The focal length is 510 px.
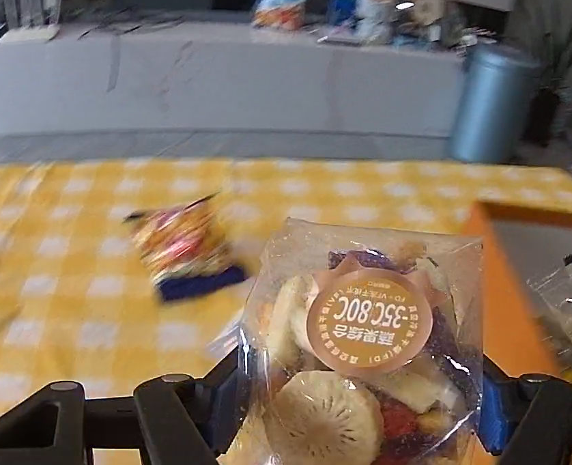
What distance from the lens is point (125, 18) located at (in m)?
1.549

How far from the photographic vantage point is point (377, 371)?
0.119 metres

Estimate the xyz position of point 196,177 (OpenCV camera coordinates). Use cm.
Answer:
(-10.1, -6.1, 56.6)

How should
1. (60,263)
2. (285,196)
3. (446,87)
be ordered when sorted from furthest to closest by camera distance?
(446,87) > (285,196) > (60,263)

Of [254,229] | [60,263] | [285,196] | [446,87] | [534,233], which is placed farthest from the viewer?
[446,87]

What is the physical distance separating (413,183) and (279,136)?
1077mm

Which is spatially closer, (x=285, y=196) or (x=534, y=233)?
(x=534, y=233)

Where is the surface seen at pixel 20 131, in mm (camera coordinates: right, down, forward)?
(-864, -318, 1460)

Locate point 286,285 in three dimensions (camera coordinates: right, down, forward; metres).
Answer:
(0.000, 0.014, 0.139)

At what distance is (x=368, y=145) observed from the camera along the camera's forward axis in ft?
5.405

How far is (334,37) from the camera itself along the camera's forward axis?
1584mm

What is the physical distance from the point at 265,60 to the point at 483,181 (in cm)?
103.9

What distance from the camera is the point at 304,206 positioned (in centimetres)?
53.7

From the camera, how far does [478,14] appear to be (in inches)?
68.79

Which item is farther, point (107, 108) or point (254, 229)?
point (107, 108)

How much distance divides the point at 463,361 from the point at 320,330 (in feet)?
0.121

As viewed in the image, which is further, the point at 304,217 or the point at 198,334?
the point at 304,217

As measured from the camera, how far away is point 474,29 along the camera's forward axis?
175.0 centimetres

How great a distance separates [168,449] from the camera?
7.5cm

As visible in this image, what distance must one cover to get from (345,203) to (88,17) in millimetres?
1410

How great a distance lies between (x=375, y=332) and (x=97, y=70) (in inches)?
59.39

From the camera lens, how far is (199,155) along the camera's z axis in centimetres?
147.9

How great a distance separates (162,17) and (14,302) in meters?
1.462
